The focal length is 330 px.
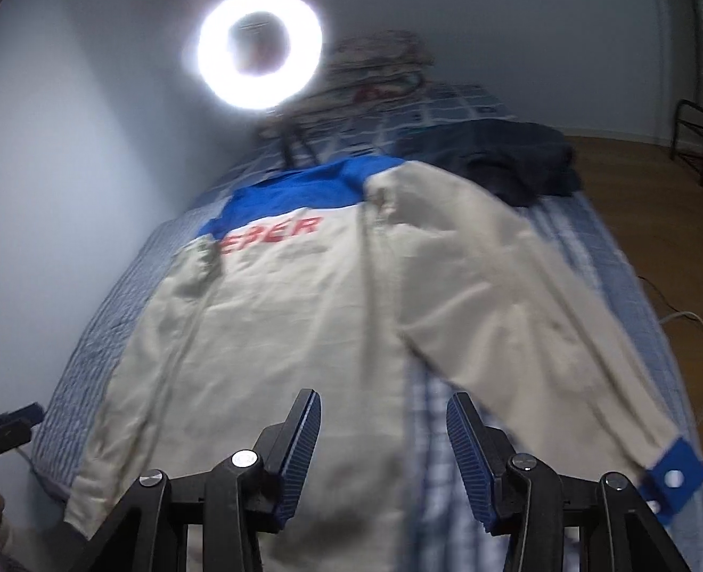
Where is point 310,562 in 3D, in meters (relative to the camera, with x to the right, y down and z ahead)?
(-0.034, 0.192, 0.167)

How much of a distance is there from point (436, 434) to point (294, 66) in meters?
0.71

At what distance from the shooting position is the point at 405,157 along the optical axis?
0.51 meters

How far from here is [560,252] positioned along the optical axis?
0.33 meters

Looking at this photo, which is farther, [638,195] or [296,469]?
[638,195]

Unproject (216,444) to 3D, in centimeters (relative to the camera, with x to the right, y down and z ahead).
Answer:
(-12.8, 14.3, 25.8)

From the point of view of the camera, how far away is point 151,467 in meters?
0.25

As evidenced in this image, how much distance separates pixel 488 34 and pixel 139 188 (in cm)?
152.9

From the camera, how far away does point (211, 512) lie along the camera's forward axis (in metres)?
0.05

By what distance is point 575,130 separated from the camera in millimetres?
1295

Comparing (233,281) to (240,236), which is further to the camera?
(240,236)

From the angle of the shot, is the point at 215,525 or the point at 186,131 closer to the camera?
the point at 215,525

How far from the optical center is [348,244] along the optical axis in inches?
15.86

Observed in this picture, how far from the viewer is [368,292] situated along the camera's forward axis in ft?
1.11

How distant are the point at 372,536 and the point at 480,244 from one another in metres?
0.30

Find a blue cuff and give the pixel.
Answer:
(672, 477)

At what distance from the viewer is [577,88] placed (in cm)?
112.8

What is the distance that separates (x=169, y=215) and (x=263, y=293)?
2.329 ft
